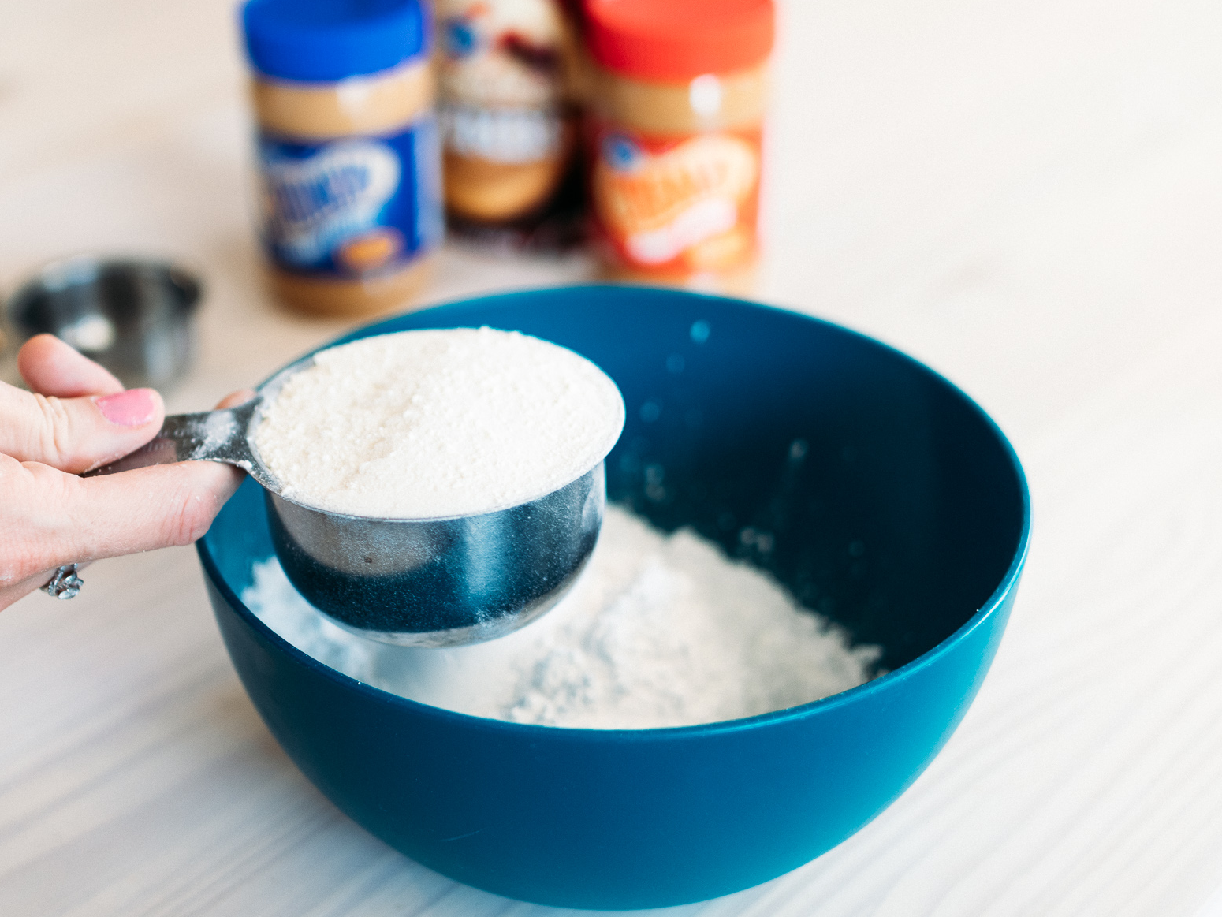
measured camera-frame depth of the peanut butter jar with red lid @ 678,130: 0.670 m
